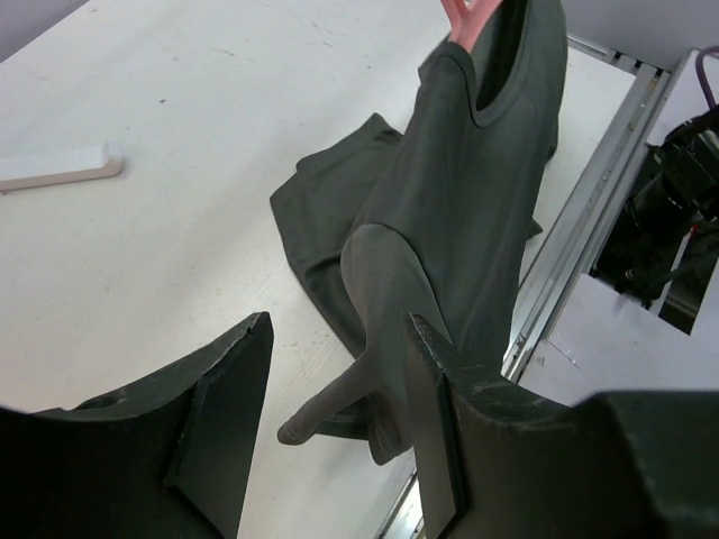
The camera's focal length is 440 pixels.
**Say whether point <296, 514> sits closer to the lens than point <207, 168> does.
1: Yes 2: No**
1: Yes

**What distance is point <269, 201> from the camera at?
1: 1904 millimeters 2: 971 millimeters 3: 496 millimeters 4: 3731 millimeters**
3: 496 millimeters

**What's the depth to point <408, 478>?
1: 194 millimeters 2: 387 millimeters**
2: 387 millimeters

**What's the depth of point <261, 368> in this frame?
1: 25 millimeters 2: 136 millimeters 3: 44 millimeters 4: 77 millimeters**
2: 136 millimeters

